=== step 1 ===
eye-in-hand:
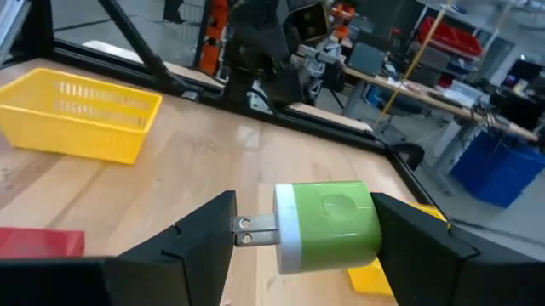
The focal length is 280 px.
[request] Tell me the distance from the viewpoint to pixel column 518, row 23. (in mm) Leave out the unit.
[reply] 4224
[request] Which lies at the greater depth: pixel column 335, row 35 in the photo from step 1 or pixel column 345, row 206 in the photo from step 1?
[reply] pixel column 335, row 35 in the photo from step 1
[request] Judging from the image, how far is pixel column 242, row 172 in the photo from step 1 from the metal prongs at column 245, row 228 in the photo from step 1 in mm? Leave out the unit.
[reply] 312
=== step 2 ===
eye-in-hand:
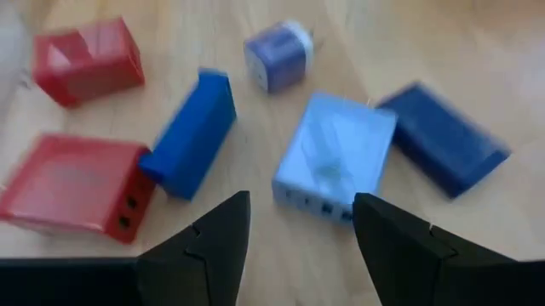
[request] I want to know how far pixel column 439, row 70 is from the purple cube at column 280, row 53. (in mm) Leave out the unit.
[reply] 113
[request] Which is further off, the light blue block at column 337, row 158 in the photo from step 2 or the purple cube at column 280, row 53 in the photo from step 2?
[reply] purple cube
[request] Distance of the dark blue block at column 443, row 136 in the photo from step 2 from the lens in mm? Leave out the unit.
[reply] 140
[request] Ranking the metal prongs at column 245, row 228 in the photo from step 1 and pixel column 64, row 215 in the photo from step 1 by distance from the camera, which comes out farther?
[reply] pixel column 64, row 215 in the photo from step 1
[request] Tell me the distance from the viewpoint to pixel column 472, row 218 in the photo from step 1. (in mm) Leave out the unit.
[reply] 2335
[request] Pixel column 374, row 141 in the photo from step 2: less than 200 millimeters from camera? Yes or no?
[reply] Yes
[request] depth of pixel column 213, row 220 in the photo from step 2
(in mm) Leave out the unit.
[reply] 77
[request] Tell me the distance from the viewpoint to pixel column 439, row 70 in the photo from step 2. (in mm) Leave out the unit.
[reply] 187
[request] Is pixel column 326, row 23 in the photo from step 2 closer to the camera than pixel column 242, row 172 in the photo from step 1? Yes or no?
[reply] Yes
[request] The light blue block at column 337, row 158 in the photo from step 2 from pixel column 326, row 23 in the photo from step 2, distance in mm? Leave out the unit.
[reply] 141
